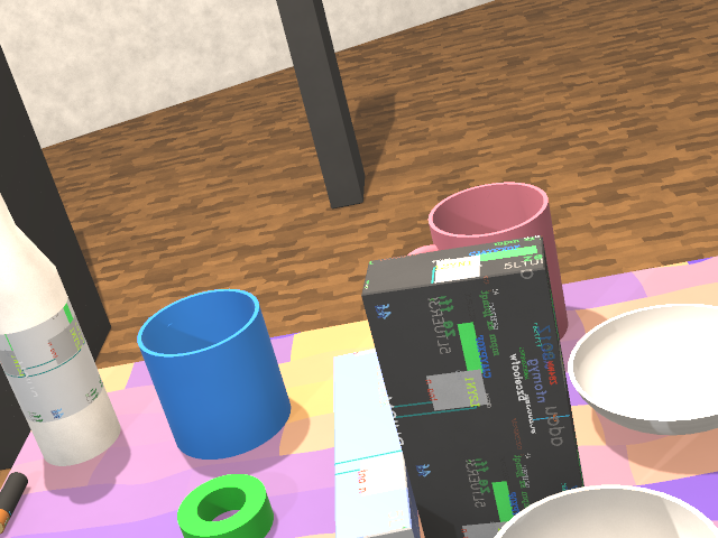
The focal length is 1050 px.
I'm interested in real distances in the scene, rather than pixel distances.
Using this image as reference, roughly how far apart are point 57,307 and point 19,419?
1370 mm

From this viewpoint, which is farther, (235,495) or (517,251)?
(235,495)

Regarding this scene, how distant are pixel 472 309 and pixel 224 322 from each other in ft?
0.970

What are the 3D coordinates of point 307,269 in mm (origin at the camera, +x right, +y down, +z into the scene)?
(-123, 1, 2535)

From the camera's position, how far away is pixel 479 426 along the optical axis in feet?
1.835

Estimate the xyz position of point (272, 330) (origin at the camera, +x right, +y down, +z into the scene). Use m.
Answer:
(-0.191, 0.135, 2.310)

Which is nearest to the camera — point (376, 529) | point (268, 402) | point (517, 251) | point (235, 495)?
point (517, 251)

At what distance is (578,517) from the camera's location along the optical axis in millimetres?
549

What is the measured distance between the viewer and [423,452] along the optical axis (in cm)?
57.2

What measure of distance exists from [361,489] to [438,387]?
0.306 feet

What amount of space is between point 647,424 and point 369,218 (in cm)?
212.3

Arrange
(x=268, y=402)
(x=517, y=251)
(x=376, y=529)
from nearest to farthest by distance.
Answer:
(x=517, y=251) < (x=376, y=529) < (x=268, y=402)

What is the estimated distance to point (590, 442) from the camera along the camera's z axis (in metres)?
0.655

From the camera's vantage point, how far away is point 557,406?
21.55 inches

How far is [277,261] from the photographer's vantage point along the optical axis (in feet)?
8.573

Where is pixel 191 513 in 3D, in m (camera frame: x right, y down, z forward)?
(-0.104, 0.152, 0.652)

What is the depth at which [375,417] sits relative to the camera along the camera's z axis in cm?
66.4

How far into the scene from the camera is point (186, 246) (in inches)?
111.45

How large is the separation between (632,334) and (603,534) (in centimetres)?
19.7

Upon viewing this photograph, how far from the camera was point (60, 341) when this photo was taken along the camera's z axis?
73.0 centimetres

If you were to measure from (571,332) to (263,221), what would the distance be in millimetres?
2140

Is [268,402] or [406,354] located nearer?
[406,354]
